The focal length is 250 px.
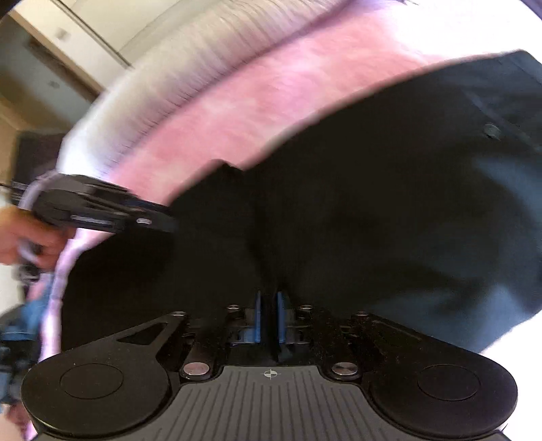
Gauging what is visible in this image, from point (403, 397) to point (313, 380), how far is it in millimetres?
22

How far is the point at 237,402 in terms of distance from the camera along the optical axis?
0.045 m

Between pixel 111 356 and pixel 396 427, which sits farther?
pixel 111 356

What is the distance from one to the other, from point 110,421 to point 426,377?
72 mm

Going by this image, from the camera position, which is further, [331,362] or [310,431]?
[331,362]

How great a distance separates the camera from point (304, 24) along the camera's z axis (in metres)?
0.337

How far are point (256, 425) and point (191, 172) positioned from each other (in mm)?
346

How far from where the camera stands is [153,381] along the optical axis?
4.7 cm

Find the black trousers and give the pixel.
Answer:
(373, 210)

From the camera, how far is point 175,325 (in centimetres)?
7.6

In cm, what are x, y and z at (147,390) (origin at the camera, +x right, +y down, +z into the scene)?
(-2.7, 3.6, 4.4)

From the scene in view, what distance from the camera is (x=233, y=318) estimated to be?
0.297 ft

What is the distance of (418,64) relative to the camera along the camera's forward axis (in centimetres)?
21.5

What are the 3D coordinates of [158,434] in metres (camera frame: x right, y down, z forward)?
(-0.021, 0.038, 0.033)

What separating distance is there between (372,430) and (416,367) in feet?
0.080

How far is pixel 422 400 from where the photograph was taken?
0.038 meters

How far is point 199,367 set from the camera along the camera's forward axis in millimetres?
56
